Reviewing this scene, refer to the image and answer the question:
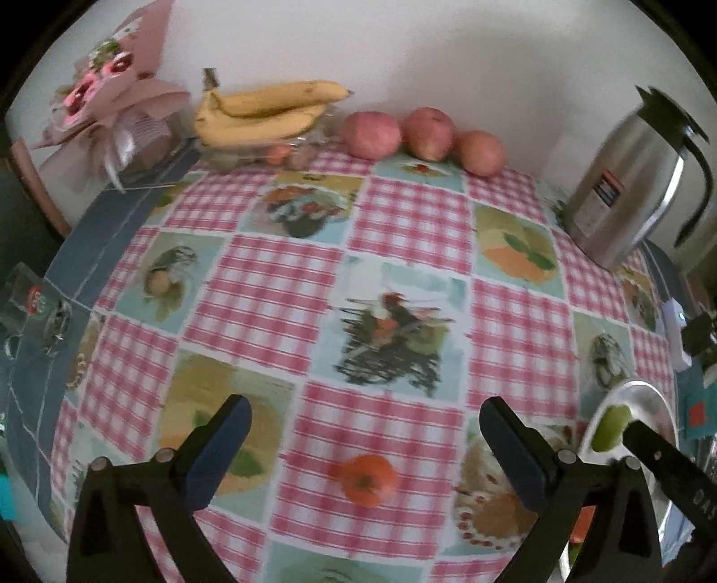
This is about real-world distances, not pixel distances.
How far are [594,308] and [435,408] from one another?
23.7cm

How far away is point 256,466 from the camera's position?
16.9 centimetres

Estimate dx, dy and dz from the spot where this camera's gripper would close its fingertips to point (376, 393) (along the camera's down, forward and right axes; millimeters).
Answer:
(23, 69, 10)

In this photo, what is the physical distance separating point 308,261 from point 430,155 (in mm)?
234

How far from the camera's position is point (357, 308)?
23.0 centimetres

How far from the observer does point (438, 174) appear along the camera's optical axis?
324 millimetres

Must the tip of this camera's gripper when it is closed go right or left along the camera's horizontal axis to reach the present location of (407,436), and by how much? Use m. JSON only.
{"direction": "right", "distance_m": 0.032}

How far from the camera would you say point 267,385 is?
0.20m

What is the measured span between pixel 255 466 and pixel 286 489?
0.094 ft

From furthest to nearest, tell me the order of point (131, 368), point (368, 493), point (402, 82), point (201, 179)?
point (201, 179) → point (402, 82) → point (131, 368) → point (368, 493)

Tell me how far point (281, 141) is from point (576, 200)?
15.63 inches

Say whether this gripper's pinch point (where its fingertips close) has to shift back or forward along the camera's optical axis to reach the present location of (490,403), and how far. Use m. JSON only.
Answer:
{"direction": "back", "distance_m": 0.032}

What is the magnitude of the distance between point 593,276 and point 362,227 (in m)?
0.30

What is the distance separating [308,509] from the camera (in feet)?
0.52

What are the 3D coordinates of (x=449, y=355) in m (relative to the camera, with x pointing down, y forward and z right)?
(0.032, 0.214, 0.070)

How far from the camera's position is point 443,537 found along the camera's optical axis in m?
0.15

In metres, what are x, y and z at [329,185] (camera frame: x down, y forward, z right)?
(-0.154, 0.299, -0.040)

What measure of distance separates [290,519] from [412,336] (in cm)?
17.2

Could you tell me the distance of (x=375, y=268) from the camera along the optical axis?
24.8cm

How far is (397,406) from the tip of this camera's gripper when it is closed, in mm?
77

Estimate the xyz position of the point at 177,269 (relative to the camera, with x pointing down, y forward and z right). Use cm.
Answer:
(-5.0, 24.3, -19.9)

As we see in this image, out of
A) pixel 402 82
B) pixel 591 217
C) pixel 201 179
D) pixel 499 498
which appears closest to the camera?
pixel 499 498

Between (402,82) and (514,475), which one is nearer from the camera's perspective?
(514,475)

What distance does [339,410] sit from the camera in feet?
0.63

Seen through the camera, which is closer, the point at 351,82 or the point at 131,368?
the point at 131,368

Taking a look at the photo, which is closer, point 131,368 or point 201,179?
point 131,368

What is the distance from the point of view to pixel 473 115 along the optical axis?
30.2 cm
